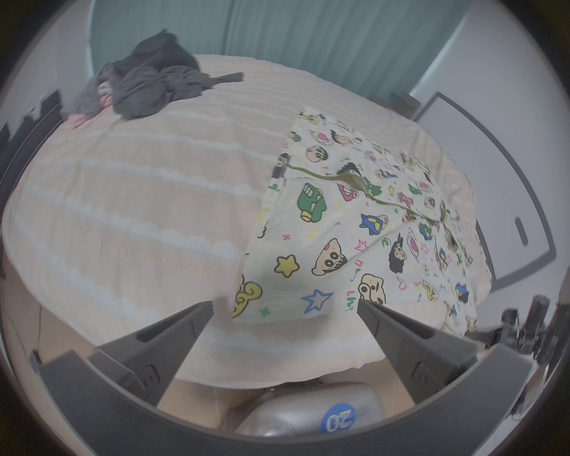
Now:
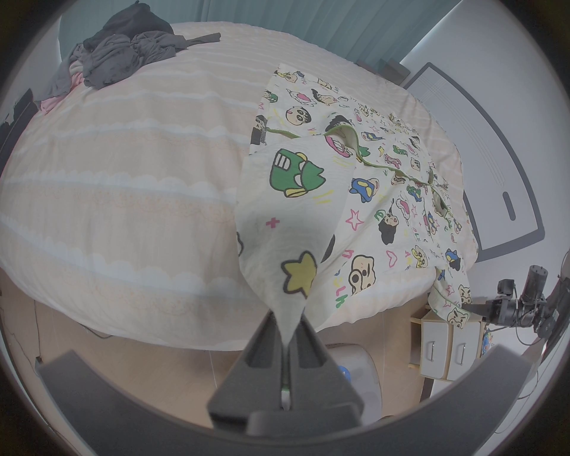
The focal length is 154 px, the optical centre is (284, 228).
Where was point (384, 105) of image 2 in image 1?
[396, 143]
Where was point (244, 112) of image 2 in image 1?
[265, 167]
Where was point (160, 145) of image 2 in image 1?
[187, 198]
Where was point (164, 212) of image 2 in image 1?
[190, 268]
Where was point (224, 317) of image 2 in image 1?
[240, 364]
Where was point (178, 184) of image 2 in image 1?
[204, 242]
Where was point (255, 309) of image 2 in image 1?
[267, 359]
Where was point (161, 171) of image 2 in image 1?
[187, 227]
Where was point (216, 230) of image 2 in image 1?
[238, 290]
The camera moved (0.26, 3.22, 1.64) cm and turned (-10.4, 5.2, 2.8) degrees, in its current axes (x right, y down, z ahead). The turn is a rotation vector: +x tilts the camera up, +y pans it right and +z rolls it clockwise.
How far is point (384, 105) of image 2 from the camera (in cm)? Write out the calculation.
Match in image 1: (396, 143)
Lens distortion: too large to triangulate
Depth: about 43.8 cm
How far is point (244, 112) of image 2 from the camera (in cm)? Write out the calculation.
Match in image 1: (265, 167)
Lens distortion: too large to triangulate
Depth: about 16.9 cm
